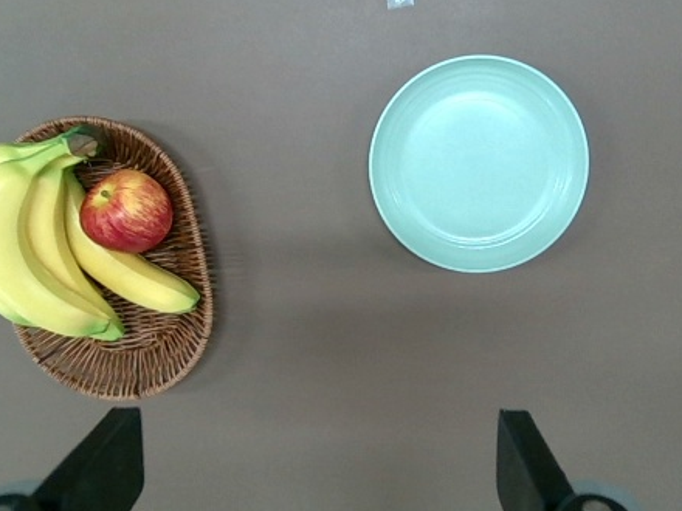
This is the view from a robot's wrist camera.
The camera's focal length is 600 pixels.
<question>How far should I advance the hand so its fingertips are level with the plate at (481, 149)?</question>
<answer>40.3 centimeters.</answer>
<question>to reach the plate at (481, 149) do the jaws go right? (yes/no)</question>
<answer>Yes.</answer>
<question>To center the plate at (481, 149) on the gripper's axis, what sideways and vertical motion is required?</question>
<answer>Right by 12.2 centimeters, up by 7.0 centimeters.</answer>
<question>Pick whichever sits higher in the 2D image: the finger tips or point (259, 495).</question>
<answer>The finger tips.</answer>
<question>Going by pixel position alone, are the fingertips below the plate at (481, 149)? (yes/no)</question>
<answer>Yes.</answer>
